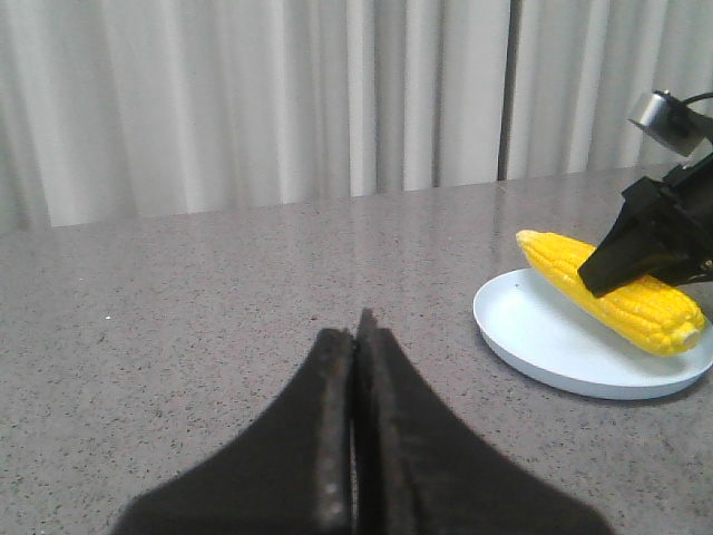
The camera's distance to the surface at <526, 142> is greater than its distance to the surface at <154, 22> by 20.0 cm.
The surface at <411, 518> lies at a distance from the surface at <526, 142> of about 88.9 cm.
Measured from the camera, the surface at <54, 411> is 38.7 cm away.
